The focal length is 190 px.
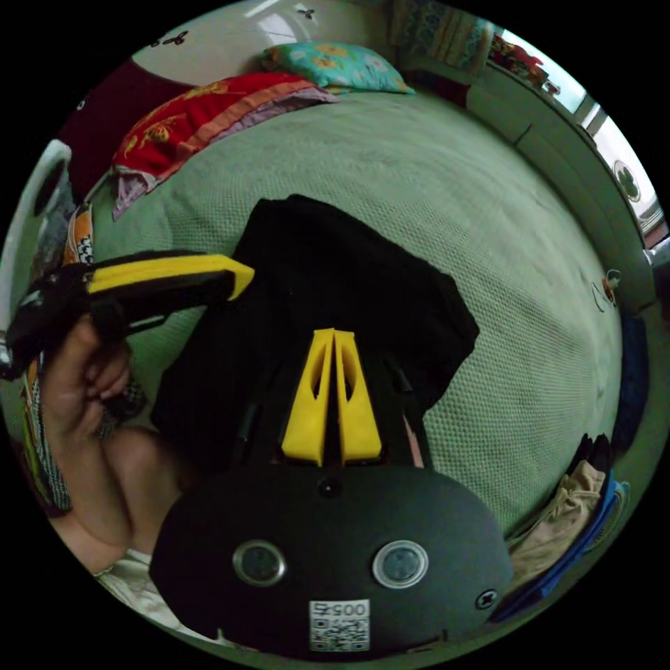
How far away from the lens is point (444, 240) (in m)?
0.23

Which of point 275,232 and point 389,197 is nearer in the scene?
point 275,232

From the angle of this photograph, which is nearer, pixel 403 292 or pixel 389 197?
pixel 403 292

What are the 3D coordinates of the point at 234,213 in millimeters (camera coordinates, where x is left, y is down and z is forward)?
(148, -180, 220)

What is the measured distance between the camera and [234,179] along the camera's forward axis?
23.5 cm

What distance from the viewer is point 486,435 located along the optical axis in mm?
196

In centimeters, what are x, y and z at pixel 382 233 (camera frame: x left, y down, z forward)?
(-5.6, -13.6, 22.4)

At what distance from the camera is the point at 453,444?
0.634 ft

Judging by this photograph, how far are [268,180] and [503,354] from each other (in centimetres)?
43.7

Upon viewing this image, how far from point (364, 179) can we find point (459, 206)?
0.551 ft

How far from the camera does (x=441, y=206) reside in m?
0.24

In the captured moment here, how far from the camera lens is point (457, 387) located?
0.670 feet

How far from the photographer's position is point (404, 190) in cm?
24.3

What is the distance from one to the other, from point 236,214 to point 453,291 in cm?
30.5

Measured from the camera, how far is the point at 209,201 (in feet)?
0.74

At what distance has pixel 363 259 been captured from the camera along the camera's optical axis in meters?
0.19

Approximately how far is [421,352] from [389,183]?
0.27 m

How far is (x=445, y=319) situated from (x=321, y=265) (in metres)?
0.15

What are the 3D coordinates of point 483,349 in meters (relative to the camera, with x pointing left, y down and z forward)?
(-0.190, 0.012, 0.214)

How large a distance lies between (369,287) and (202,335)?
0.19m

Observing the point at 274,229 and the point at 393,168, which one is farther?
the point at 393,168
